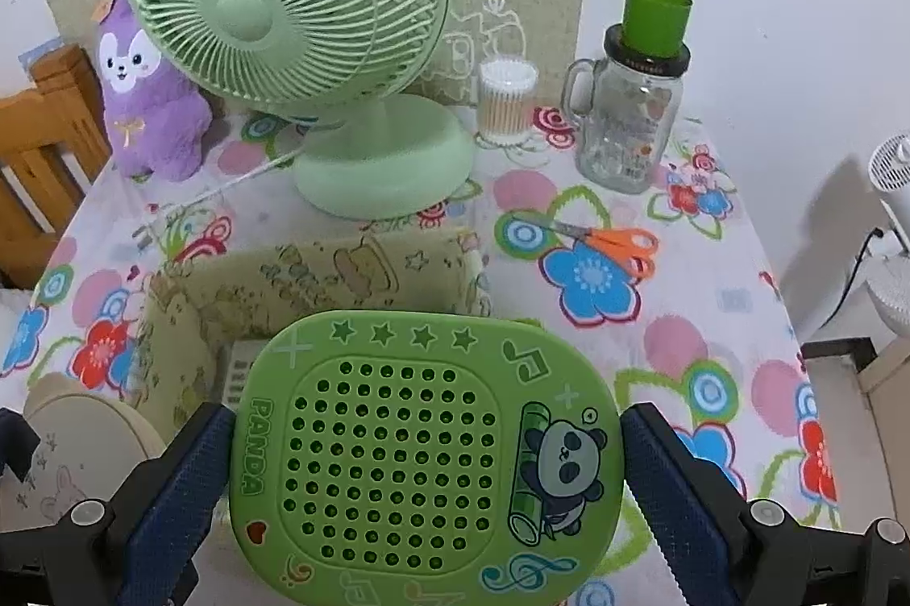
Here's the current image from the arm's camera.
In the camera's view, should the gripper head left or right to get from the purple plush to the cotton-swab jar?
Right
A tight bounding box around the cotton-swab jar must grow to also include the purple plush. Which side edge has to be pushed outward, the right or left one?
Left
